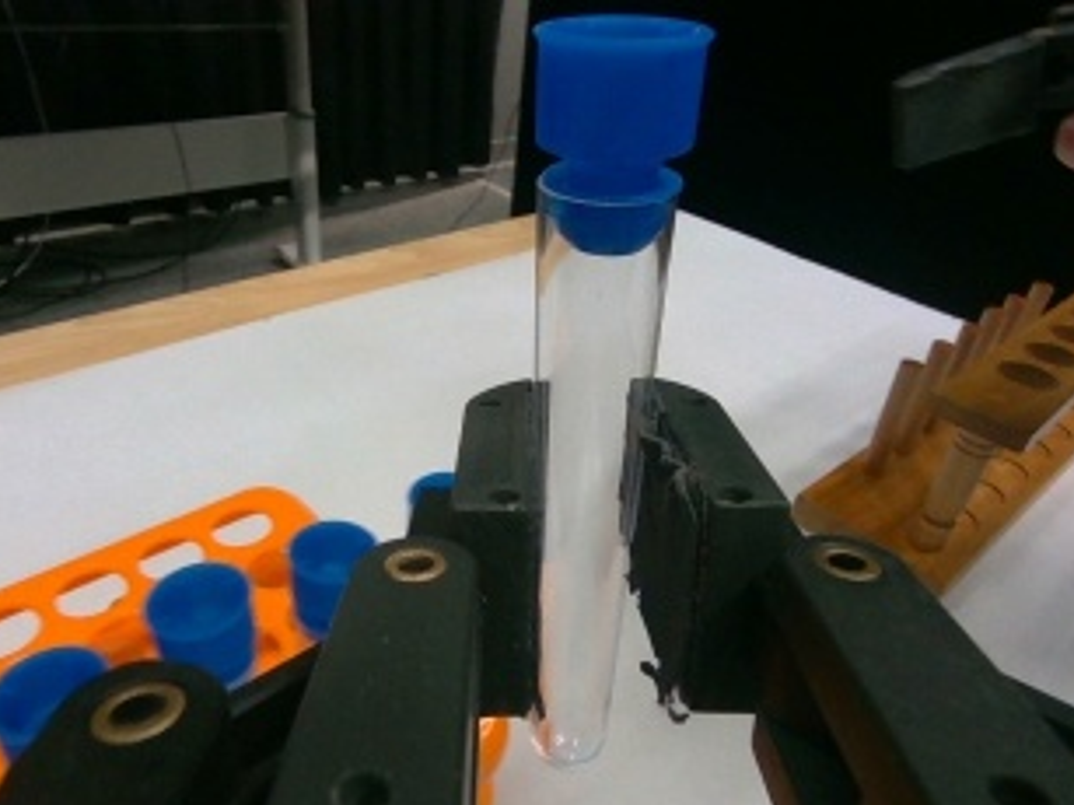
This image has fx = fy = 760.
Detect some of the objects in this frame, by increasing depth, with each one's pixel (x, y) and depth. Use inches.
1. blue cap: [617, 96], 2.8 in
2. blue cap: [201, 617], 4.6 in
3. blue cap: [323, 554], 5.4 in

